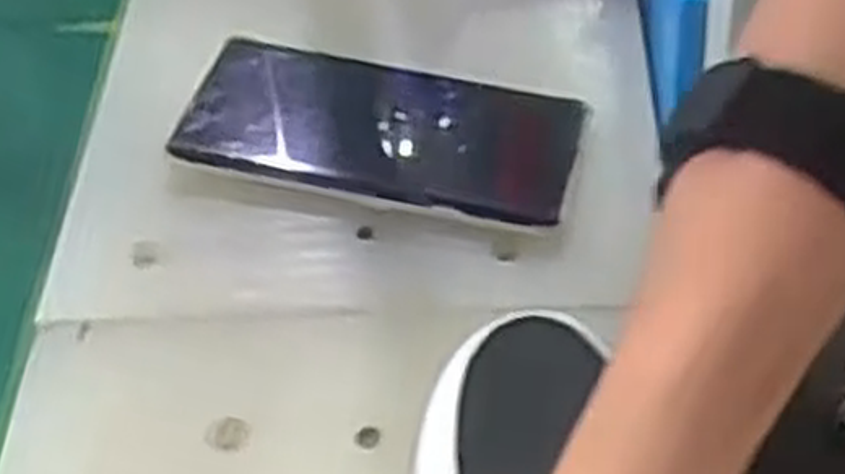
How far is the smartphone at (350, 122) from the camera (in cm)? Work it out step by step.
Edge pixels: (189, 100), (572, 170)
True size across the line of sight: about 16.3 cm
Apparent size = sqrt((572 - 189)^2 + (170 - 100)^2) = 389 px
Focal length: about 1300 px
Depth = focal length * true size / apparent size = 1300 * 16.3 / 389 = 54.5 cm
